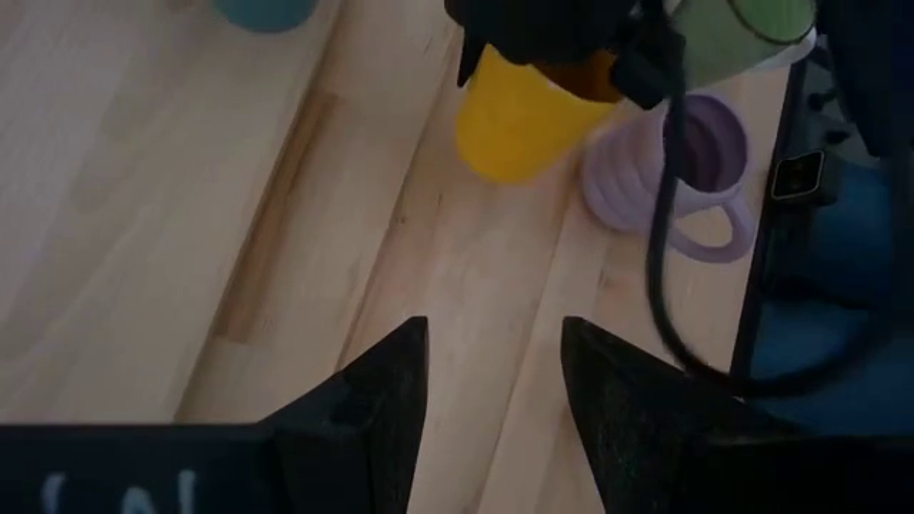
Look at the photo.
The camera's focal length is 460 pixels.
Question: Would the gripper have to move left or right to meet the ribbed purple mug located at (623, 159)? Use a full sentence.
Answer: To center on the ribbed purple mug located at (623, 159), the arm must translate right.

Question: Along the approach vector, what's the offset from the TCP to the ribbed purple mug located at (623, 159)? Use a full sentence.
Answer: In the gripper's forward direction, the gap from the tips to the ribbed purple mug located at (623, 159) measures 24.6 cm.

